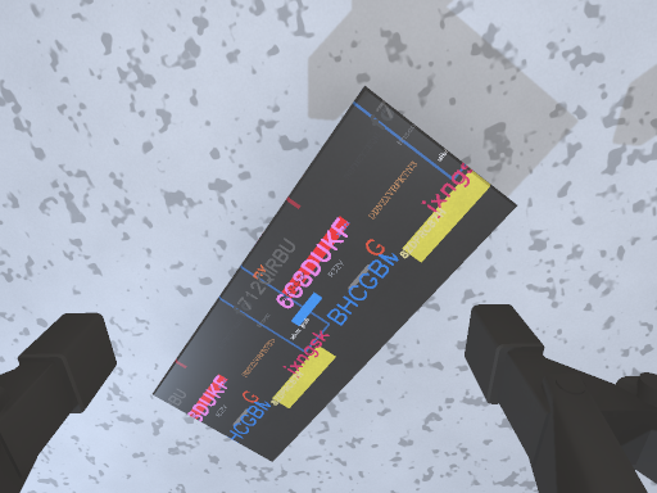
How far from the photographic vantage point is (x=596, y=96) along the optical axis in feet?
0.398

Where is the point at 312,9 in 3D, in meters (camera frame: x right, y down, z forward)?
(-0.005, -0.072, 0.118)

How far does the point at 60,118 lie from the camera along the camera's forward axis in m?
0.136

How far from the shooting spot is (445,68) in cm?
12.1

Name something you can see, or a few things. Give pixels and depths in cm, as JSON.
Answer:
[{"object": "box", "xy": [332, 277], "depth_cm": 12.6}]

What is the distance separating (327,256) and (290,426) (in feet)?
0.243

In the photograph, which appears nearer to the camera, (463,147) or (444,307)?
(463,147)

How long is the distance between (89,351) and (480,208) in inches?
4.28

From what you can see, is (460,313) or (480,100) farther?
(460,313)

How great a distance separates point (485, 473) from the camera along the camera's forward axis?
18.3 cm

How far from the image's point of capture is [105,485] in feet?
0.675

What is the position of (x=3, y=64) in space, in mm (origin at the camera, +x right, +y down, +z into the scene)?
(-109, -61, 130)

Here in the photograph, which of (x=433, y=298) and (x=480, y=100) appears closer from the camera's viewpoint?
(x=480, y=100)

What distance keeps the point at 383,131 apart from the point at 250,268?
2.34 inches

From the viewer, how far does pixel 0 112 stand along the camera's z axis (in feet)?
0.447

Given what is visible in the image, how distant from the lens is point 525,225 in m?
0.138

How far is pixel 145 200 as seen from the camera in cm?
14.5

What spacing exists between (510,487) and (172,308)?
17.6 cm
